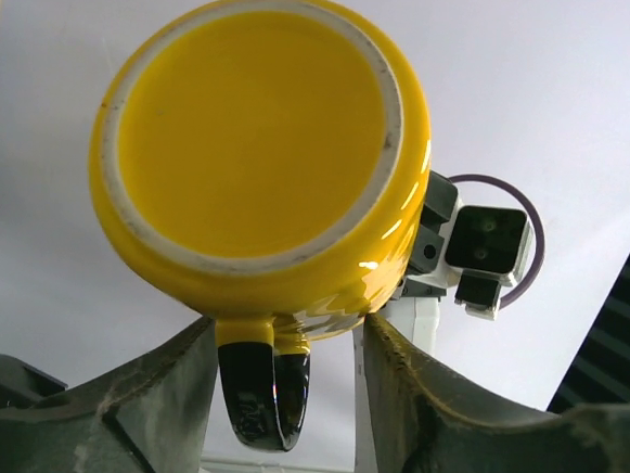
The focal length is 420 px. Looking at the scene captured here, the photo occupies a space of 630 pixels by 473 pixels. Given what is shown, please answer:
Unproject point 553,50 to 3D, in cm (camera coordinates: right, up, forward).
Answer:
(32.6, 25.4, 57.8)

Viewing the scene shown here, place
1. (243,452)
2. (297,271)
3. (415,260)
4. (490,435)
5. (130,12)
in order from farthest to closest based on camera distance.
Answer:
(243,452) → (130,12) → (415,260) → (297,271) → (490,435)

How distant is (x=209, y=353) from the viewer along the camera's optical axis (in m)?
0.126

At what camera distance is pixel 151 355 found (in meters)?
0.099

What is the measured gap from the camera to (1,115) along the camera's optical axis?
0.445 m

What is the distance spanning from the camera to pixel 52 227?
1.606 ft

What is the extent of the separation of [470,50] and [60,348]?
0.652 meters

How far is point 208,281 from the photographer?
8.7 centimetres

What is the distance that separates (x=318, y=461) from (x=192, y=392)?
2.127 ft

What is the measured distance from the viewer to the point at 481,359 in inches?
27.38

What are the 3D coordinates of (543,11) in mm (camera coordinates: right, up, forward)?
(303, 297, 560)

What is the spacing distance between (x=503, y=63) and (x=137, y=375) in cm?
62.0

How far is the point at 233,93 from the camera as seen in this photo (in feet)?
0.325

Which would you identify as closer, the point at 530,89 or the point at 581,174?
the point at 530,89

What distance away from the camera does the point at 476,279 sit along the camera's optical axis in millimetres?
253

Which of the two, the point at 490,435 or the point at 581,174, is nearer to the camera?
the point at 490,435

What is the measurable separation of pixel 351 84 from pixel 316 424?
2.091ft

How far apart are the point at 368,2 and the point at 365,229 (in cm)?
51.9

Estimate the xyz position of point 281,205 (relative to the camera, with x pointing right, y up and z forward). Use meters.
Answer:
(-0.007, 0.007, 0.090)

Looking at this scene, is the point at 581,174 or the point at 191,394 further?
the point at 581,174

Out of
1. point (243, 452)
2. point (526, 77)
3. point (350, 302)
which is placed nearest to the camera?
point (350, 302)

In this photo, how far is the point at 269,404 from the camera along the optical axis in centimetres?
10.3
